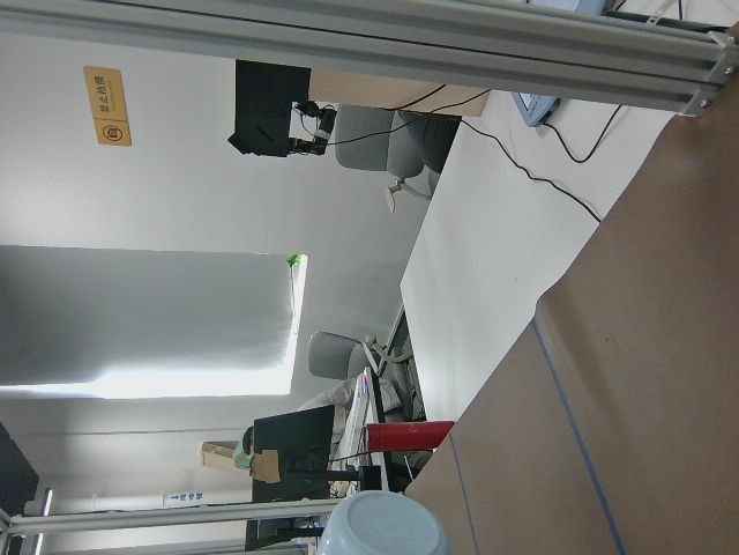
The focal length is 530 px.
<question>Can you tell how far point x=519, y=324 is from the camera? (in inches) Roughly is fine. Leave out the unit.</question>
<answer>40</answer>
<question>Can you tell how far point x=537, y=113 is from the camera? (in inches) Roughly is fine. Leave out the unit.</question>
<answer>36</answer>
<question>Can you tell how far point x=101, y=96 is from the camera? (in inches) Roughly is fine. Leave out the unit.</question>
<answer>97</answer>
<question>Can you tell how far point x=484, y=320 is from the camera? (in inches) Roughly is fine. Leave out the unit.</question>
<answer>46</answer>
